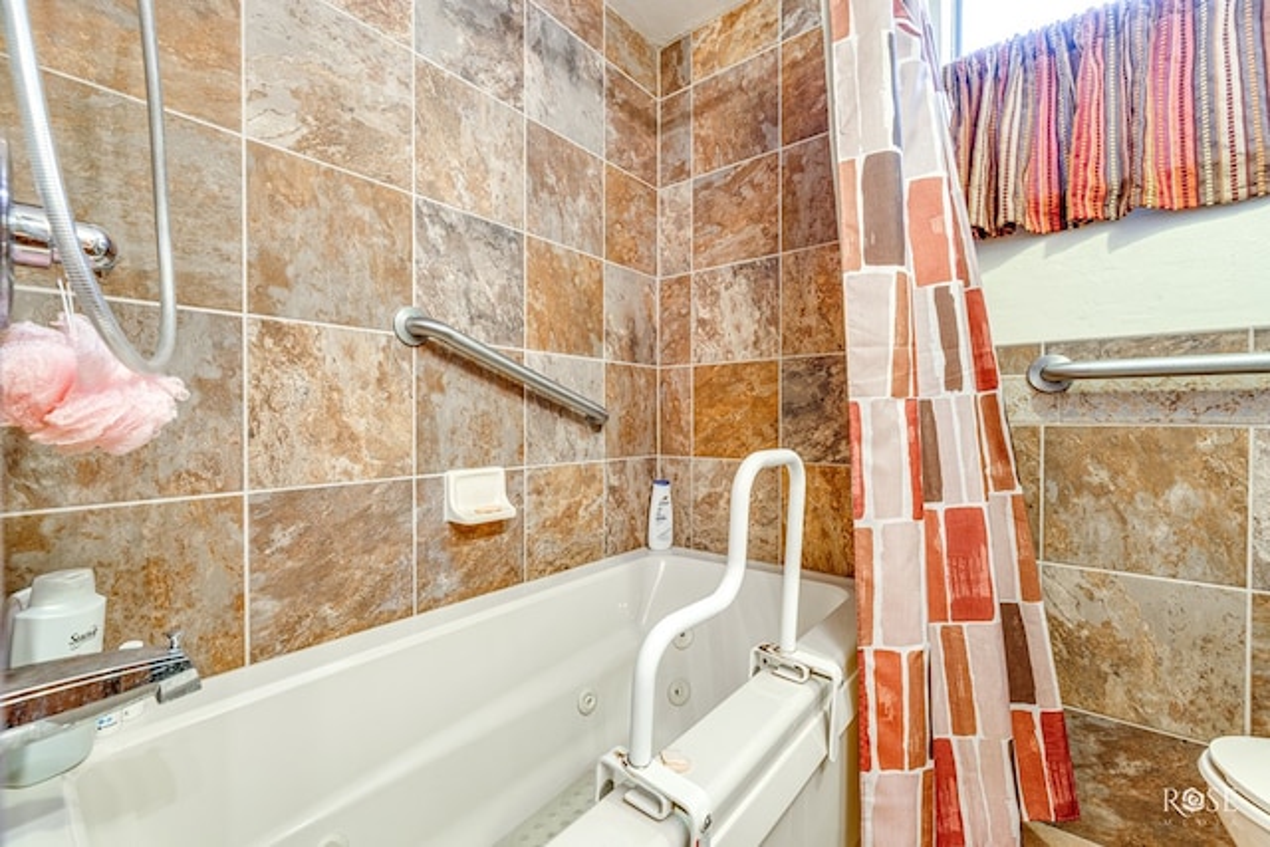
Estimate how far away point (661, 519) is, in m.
1.469
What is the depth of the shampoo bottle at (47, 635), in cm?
54.8
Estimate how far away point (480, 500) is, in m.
1.054
